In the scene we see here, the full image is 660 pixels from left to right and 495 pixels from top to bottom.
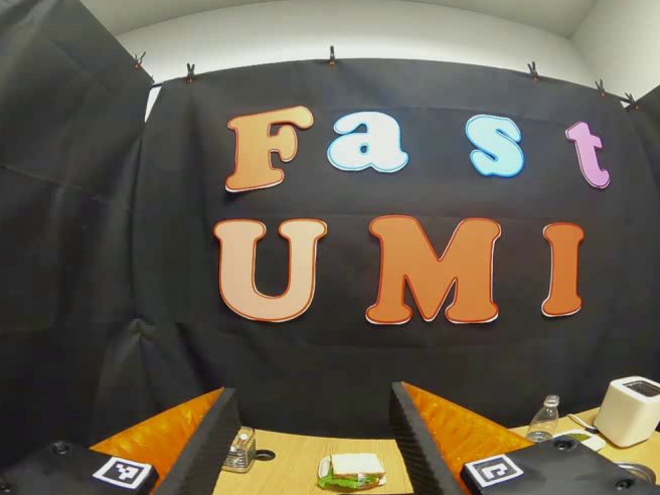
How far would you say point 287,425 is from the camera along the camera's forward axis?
793mm

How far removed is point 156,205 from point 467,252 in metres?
1.009

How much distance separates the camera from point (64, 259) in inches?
23.53

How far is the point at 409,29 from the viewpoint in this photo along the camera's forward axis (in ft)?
5.990

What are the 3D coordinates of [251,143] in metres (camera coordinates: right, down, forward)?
(-0.266, -0.405, 1.024)

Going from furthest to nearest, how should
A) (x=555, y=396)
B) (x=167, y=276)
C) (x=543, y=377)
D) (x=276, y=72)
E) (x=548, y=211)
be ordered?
(x=276, y=72), (x=167, y=276), (x=548, y=211), (x=543, y=377), (x=555, y=396)

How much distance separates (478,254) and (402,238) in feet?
0.721

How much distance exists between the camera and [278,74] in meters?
1.102

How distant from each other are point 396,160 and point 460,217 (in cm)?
27.2

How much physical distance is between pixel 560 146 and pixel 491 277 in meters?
0.617

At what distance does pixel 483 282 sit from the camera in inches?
31.73

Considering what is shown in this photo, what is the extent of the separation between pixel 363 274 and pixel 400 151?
442 mm

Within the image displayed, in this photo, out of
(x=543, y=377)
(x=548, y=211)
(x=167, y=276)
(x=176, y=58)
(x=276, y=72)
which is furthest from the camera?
(x=176, y=58)

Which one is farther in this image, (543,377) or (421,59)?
(421,59)

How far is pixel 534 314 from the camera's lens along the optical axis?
0.779 metres

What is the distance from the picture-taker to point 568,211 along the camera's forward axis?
81.6 cm

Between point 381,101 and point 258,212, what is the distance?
1.996 ft

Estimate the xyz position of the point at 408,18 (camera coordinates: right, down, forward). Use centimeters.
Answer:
(64.6, -196.5, 180.2)

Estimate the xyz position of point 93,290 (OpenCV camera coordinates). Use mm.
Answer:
(-638, 134, 693)

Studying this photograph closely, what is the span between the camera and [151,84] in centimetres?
111.2

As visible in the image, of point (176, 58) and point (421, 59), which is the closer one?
point (421, 59)

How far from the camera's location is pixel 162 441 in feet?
0.275

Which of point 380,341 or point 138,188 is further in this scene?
point 138,188
